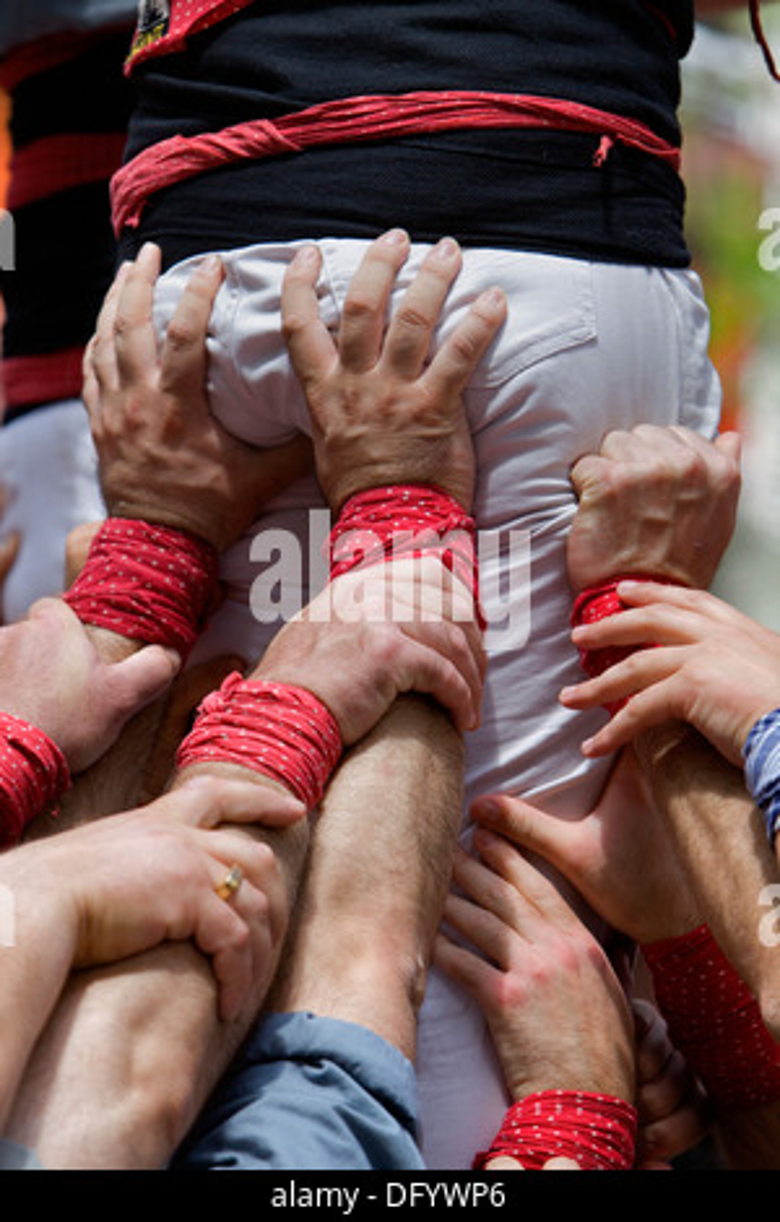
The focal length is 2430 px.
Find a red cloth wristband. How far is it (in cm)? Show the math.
Position in the image: (266, 734)
Edges: (198, 716), (339, 755)
Size in the image = √((339 − 198)² + (755 − 716)²) = 146 px
Physical size ≈ 7.7 cm
Depth = focal length × physical size / size in the image = 2430 × 7.7 / 146 = 128.2 cm
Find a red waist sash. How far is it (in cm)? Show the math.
Position in the image: (367, 128)
Edges: (113, 180), (669, 144)
Size in the image = √((669 − 113)² + (180 − 144)²) = 557 px
Physical size ≈ 31.9 cm
Depth = focal length × physical size / size in the image = 2430 × 31.9 / 557 = 139.2 cm
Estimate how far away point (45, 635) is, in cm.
139.8
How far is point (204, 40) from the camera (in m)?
1.424
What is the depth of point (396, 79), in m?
1.386
